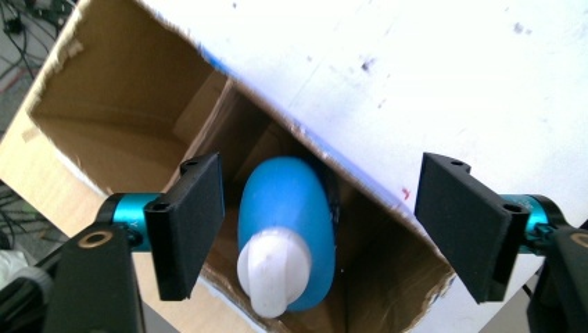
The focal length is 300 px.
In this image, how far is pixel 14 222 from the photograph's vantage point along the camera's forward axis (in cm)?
114.7

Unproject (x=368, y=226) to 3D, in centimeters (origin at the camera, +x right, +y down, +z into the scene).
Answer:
(7.7, 6.3, 31.3)

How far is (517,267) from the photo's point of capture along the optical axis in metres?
0.297

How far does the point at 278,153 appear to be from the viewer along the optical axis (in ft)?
1.069

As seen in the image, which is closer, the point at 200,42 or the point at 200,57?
the point at 200,57

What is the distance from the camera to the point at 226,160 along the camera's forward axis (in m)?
0.257

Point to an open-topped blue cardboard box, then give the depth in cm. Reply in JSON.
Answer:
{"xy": [104, 125], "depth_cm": 23.7}

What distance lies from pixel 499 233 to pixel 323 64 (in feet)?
0.898

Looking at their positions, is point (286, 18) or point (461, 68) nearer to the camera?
point (461, 68)

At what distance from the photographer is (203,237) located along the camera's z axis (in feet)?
0.283

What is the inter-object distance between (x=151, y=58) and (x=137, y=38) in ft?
0.090

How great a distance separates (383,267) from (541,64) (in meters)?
0.243

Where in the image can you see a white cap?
(286, 243)

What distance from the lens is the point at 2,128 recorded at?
1.175m

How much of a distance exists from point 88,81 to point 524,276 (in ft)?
1.364

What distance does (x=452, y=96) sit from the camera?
29.6 cm

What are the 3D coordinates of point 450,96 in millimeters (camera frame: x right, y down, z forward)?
(154, -69, 297)

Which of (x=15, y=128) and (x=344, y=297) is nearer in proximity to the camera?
(x=344, y=297)

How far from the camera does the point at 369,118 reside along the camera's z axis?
1.018 ft
